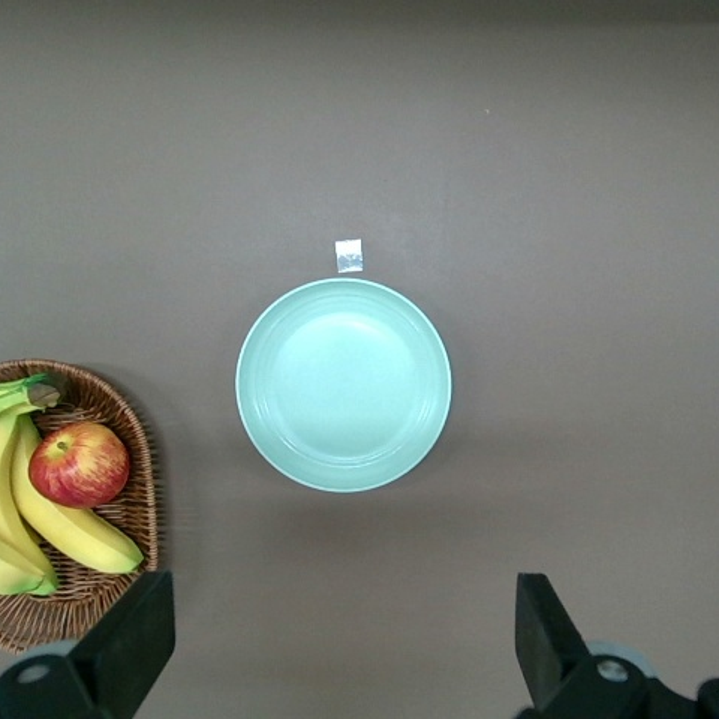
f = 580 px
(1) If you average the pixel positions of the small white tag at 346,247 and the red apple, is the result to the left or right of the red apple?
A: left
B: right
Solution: B: right
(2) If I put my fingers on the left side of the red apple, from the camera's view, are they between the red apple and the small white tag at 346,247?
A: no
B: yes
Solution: A: no
